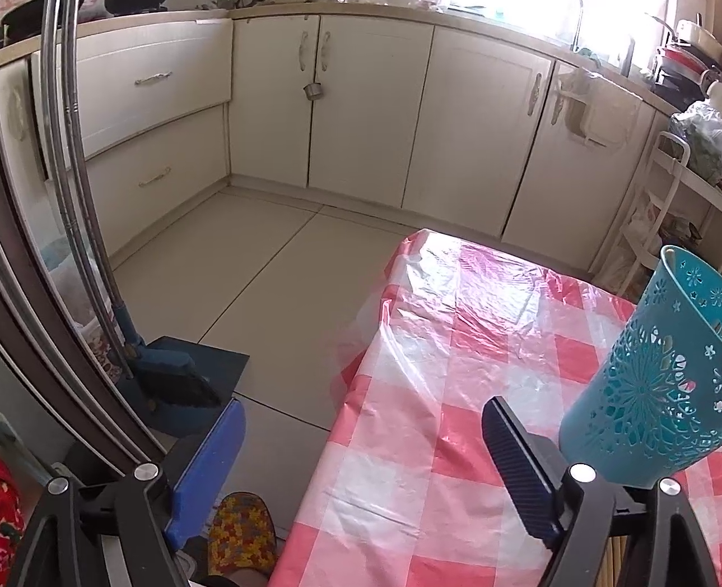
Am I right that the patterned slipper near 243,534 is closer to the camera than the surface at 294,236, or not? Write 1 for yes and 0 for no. 1
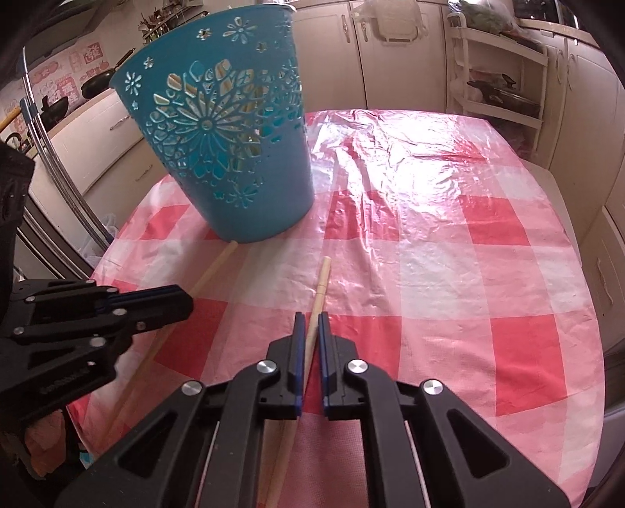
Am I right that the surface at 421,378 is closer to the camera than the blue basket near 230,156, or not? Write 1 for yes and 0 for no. 1
